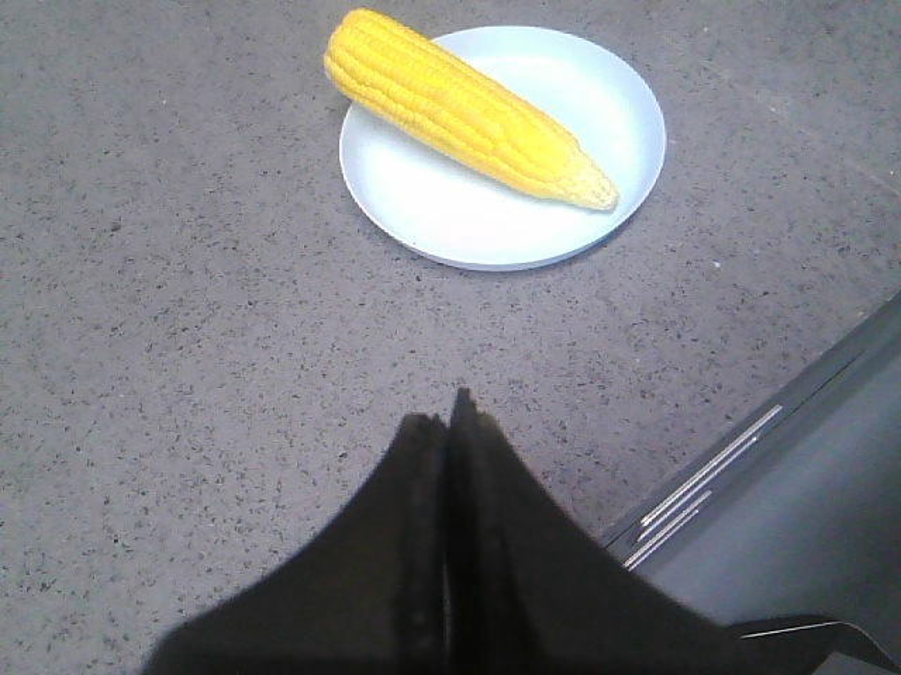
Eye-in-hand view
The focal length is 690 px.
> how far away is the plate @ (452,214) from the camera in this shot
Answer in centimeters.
About 38.4 cm.
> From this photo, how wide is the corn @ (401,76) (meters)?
About 0.046 m.
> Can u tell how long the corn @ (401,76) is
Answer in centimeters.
About 17.8 cm.
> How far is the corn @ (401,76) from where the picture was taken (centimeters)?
About 37.0 cm.
